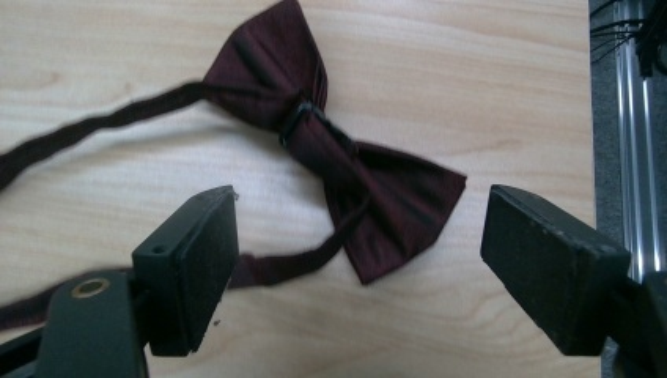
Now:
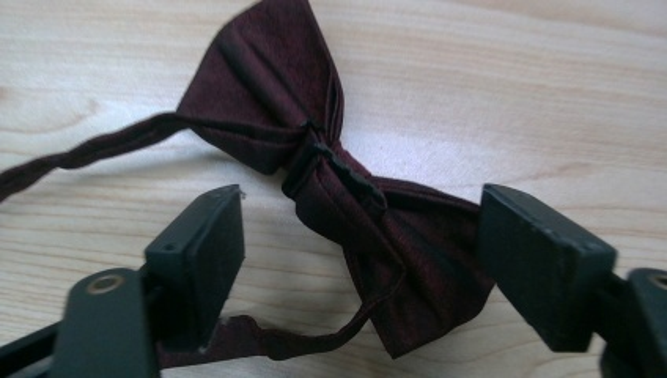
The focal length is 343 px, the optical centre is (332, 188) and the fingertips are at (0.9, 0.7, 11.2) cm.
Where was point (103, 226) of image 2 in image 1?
[129, 181]
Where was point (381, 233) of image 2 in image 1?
[354, 169]
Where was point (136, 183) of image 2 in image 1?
[159, 148]
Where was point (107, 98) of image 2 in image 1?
[141, 83]
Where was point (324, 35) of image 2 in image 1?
[314, 35]
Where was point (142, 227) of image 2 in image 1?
[162, 183]
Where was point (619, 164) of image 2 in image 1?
[544, 141]
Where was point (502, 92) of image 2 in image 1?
[452, 85]
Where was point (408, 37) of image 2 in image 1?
[378, 43]
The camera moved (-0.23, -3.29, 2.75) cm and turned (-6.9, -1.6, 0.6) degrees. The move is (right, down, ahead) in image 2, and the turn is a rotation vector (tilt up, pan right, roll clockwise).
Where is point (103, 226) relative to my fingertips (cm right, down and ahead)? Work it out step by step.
In image 1: (129, 181)
Lens distortion: small
Corrected for the turn = (129, 181) rotated by (6.9, 1.6, -0.6) degrees = (140, 142)
Parallax in y = 142 - 226 = -84 px
Pixels from centre = 142 - 188 = -46 px
Depth = (focal length * move down - pixels from centre * move ahead) / parallax = (343 * (-3.29) - (-46) * 2.75) / (-84) = (-1128.47 - (-126.5)) / (-84) = -1001.97 / (-84) = 11.9 cm
Right of the camera ≈ -8.1 cm
Down from the camera ≈ 1.3 cm
Offset = (right, down, depth) - fingertips = (-8.1, 1.3, 11.9) - (0.9, 0.7, 11.2) = (-9.0, 0.6, 0.7) cm
Would the fingertips close on that exact spot? no
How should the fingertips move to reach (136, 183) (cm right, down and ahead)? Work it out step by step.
In image 1: (159, 148)
Lens distortion: small
Corrected for the turn = (159, 148) rotated by (6.9, 1.6, -0.6) degrees = (167, 108)
Parallax in y = 108 - 183 = -75 px
Pixels from centre = 108 - 188 = -80 px
Depth = (focal length * move down - pixels from centre * move ahead) / parallax = (343 * (-3.29) - (-80) * 2.75) / (-75) = (-1128.47 - (-220)) / (-75) = -908.47 / (-75) = 12.1 cm
Right of the camera = (x - centre x) * depth / focal length = (136 - 332) * 12.1 / 343 = -6.9 cm
Down from the camera = (y - centre y) * depth / focal length = (183 - 188) * 12.1 / 343 = -0.2 cm
Offset = (right, down, depth) - fingertips = (-6.9, -0.2, 12.1) - (0.9, 0.7, 11.2) = (-7.8, -0.9, 0.9) cm
Would the fingertips close on that exact spot? no
